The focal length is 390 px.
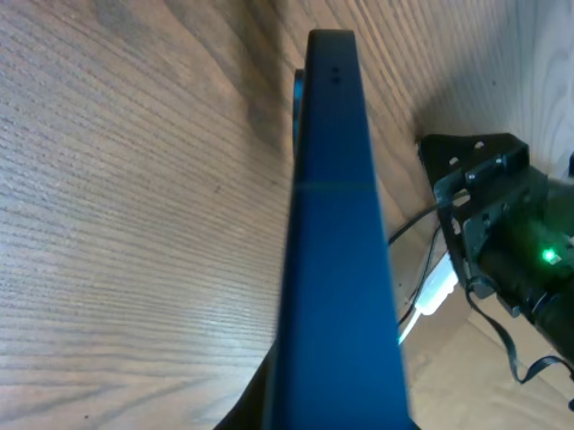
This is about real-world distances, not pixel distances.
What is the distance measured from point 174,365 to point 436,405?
0.756 m

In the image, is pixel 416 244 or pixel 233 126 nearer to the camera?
pixel 233 126

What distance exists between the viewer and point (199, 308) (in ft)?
0.864

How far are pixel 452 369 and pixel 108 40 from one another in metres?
0.913

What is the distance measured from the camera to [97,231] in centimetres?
18.8

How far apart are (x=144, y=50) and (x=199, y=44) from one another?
0.023 m

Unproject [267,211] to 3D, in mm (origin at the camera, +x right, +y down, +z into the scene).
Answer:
(-12, -2, 254)

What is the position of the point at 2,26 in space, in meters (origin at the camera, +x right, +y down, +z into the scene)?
(-0.088, -0.059, 0.129)

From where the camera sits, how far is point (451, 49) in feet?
0.926

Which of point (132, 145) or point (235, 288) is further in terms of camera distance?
point (235, 288)

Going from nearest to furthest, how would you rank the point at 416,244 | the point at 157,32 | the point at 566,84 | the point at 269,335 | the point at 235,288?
1. the point at 157,32
2. the point at 235,288
3. the point at 269,335
4. the point at 416,244
5. the point at 566,84

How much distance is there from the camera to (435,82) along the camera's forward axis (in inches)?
11.55

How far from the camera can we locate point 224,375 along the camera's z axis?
0.330m

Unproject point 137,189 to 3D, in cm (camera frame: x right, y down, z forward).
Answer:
(-6.9, -1.2, 18.9)

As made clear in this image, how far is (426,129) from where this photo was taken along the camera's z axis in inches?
12.70

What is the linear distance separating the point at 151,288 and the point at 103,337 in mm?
37

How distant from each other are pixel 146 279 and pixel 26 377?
7.4 cm

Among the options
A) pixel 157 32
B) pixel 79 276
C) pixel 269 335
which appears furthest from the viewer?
pixel 269 335

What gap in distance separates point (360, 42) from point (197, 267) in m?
0.164

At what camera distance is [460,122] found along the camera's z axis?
0.355 m

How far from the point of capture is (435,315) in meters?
0.673

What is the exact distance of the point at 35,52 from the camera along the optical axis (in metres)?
0.137

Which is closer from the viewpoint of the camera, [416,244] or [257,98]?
[257,98]
